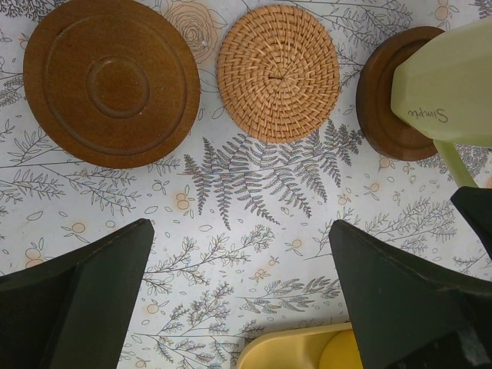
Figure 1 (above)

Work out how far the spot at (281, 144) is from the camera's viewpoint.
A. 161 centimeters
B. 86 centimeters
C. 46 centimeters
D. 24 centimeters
D.
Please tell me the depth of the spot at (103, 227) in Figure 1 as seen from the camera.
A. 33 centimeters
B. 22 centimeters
B.
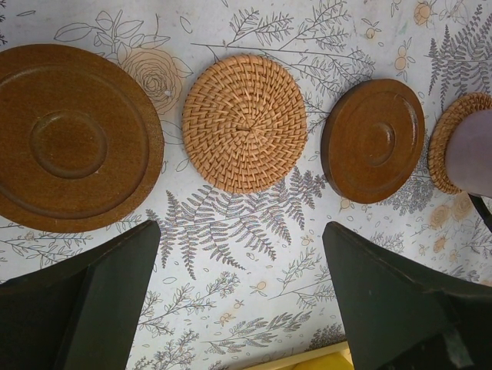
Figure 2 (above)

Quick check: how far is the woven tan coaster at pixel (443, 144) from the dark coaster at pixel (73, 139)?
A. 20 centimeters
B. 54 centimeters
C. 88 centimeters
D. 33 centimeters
D.
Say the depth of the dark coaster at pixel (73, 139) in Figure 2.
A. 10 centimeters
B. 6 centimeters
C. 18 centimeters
C.
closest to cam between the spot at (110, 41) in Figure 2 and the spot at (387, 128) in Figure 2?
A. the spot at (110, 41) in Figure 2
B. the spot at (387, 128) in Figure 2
A.
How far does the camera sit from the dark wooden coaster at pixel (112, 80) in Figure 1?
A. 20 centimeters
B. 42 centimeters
A.
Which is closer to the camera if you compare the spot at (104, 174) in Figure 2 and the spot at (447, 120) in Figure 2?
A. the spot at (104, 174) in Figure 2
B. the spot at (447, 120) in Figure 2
A.
